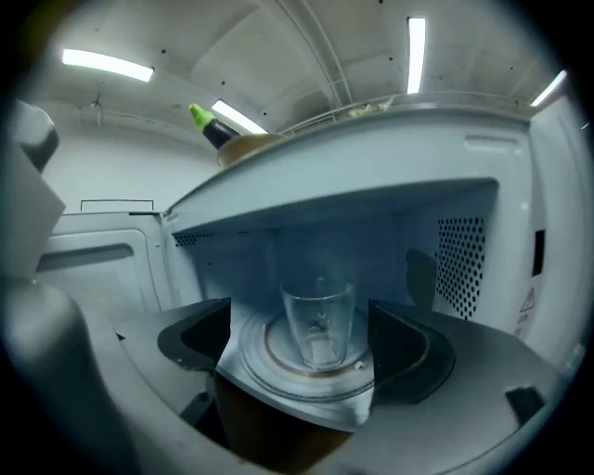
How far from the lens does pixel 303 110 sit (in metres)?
2.377

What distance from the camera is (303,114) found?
2.482m

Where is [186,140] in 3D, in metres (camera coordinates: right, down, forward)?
(-2.394, -2.049, 2.186)

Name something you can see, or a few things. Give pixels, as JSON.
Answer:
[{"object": "cup", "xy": [317, 324]}, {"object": "round glass plate", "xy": [269, 372]}]

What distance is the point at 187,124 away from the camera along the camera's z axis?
178.9 centimetres

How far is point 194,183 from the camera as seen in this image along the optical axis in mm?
2478

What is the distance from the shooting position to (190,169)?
2.386 m

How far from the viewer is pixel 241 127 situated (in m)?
2.470

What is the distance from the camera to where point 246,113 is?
82.55 inches

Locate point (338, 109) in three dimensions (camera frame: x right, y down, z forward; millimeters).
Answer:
(686, -2144, 1840)

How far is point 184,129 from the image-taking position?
1770 millimetres
